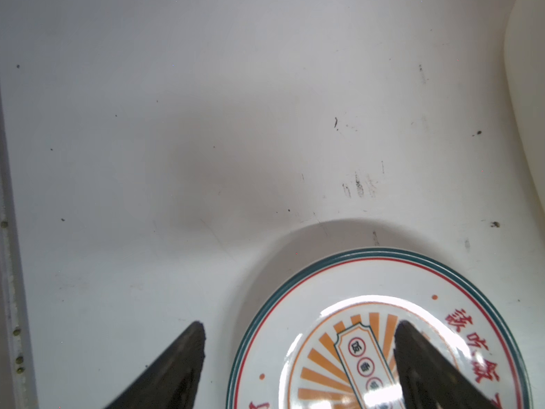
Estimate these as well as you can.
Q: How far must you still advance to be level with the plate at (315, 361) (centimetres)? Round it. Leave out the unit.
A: 3
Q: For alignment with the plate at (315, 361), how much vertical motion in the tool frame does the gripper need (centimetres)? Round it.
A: down 7
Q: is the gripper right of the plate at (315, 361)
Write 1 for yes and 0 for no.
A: 0
